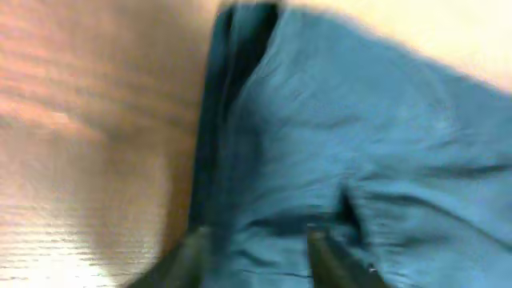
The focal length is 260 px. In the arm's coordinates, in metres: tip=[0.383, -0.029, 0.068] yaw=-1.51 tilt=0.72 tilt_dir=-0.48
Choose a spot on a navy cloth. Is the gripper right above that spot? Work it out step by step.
Navy cloth: pixel (354, 135)
Going straight down, the gripper lands at: (206, 213)
Offset right in the picture ≈ 0.122 m
Offset up in the picture ≈ 0.058 m
Picture right, in the arm's axes = (cos(yaw), sin(yaw)) = (cos(-1.51), sin(-1.51)) = (0.061, -0.998)
Picture up, in the arm's axes = (-sin(yaw), cos(yaw)) = (0.998, 0.061)
Move = offset right × picture right + offset up × picture up = 0.122 × (0.061, -0.998) + 0.058 × (0.998, 0.061) = (0.065, -0.118) m
New position = tip + move = (0.383, -0.029) + (0.065, -0.118) = (0.448, -0.147) m
Length of the move = √(0.065² + (-0.118)²) = 0.135 m
Lined up (within 0.02 m)? 0.135 ≥ 0.02, so no
